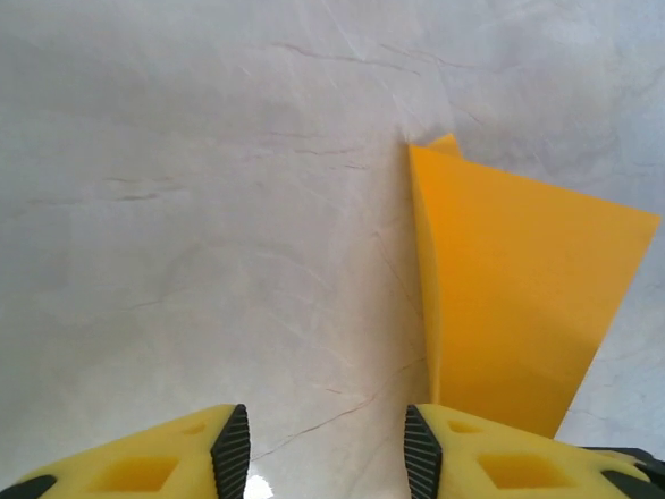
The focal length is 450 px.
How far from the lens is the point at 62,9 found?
0.332 feet

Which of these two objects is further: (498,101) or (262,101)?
(498,101)

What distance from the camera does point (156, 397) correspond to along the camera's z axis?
114 millimetres

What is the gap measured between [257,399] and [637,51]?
1.073 ft

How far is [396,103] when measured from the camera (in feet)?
0.541

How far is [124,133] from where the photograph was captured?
10.9 cm

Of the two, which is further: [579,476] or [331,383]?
[331,383]

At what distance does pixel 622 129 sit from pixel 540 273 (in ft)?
0.669

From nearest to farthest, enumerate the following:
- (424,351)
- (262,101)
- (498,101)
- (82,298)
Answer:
1. (82,298)
2. (262,101)
3. (424,351)
4. (498,101)

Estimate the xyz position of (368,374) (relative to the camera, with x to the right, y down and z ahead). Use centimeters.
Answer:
(1.3, 4.4, 15.7)

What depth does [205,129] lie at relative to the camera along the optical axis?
0.400 ft

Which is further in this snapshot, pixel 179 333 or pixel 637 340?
pixel 637 340

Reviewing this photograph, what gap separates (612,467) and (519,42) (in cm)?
20.3

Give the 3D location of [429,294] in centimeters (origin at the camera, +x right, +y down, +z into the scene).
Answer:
(3.6, 1.7, 16.6)

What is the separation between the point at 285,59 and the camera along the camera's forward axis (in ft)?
0.448

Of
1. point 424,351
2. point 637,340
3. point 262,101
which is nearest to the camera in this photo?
point 262,101

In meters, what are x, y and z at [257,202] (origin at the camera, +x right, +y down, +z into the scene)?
(-0.022, -0.014, 0.131)

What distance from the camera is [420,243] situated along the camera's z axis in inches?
6.59

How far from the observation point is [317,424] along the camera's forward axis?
5.67 inches

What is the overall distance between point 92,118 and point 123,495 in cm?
8.5

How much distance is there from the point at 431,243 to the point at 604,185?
0.582ft

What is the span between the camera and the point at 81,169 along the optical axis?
0.103m

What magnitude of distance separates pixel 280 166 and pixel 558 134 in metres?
0.171
